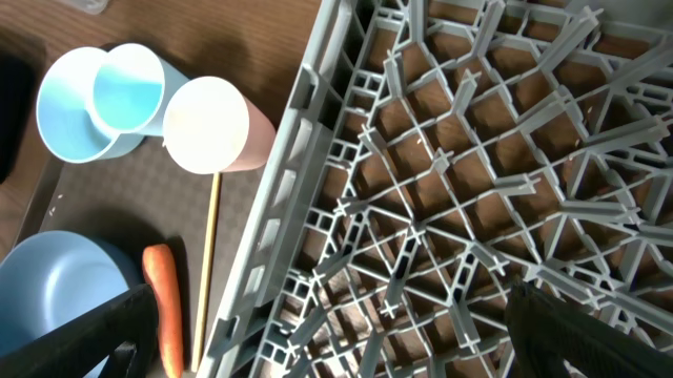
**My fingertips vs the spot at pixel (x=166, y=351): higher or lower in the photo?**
The fingertips are higher in the photo.

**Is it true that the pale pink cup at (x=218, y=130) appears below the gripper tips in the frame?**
No.

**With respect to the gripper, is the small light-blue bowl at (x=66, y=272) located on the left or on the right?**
Left!

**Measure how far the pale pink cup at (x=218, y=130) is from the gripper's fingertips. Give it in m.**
The pale pink cup at (x=218, y=130) is 0.25 m away.

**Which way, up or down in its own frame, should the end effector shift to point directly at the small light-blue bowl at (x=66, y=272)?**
For pointing at the small light-blue bowl at (x=66, y=272), the required vertical shift in gripper coordinates is down.

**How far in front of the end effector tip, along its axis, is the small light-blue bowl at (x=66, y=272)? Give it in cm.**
About 24 cm along the axis.

